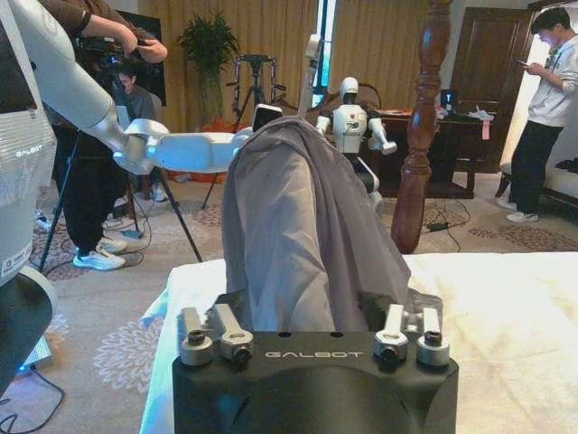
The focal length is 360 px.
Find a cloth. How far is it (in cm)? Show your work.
Pixel: (538, 137)
Edge pixels: (517, 204), (542, 125)
Size in pixels = sqrt((542 - 517)^2 + (204 - 125)^2) = 83 px
Physical size: about 72.2 cm
Depth = focal length * physical size / size in pixels = 360 * 72.2 / 83 = 313.2 cm
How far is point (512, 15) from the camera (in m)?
4.277
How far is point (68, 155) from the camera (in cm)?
173.7
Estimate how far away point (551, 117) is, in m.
2.912
